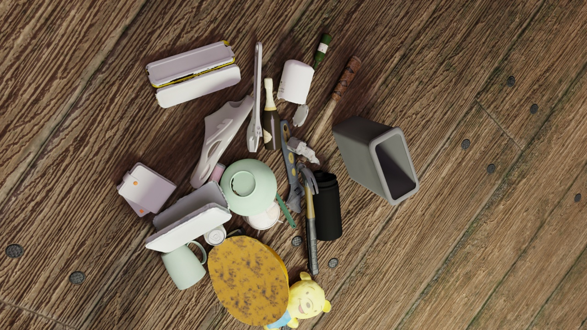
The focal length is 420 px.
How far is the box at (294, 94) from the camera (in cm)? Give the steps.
Edges: (303, 62), (293, 125)
Real span parallel to the image plane ~ 16.4 cm
Span in pixels = sqrt((303 - 293)**2 + (125 - 62)**2) = 64 px
Distance from the camera = focal length * real span / span in pixels = 420 * 16.4 / 64 = 107.6 cm
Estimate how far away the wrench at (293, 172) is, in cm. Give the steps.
Edges: (288, 121), (295, 212)
Real span parallel to the image plane ~ 25.1 cm
Span in pixels = sqrt((295 - 288)**2 + (212 - 121)**2) = 91 px
Distance from the camera = focal length * real span / span in pixels = 420 * 25.1 / 91 = 115.8 cm
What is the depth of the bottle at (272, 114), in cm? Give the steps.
Edges: (269, 77), (271, 150)
Real span parallel to the image plane ~ 18.9 cm
Span in pixels = sqrt((271 - 269)**2 + (150 - 77)**2) = 73 px
Distance from the camera = focal length * real span / span in pixels = 420 * 18.9 / 73 = 108.7 cm
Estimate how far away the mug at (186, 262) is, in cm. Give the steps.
Edges: (167, 271), (206, 254)
Real span parallel to the image plane ~ 11.3 cm
Span in pixels = sqrt((206 - 167)**2 + (271 - 254)**2) = 43 px
Distance from the camera = focal length * real span / span in pixels = 420 * 11.3 / 43 = 110.4 cm
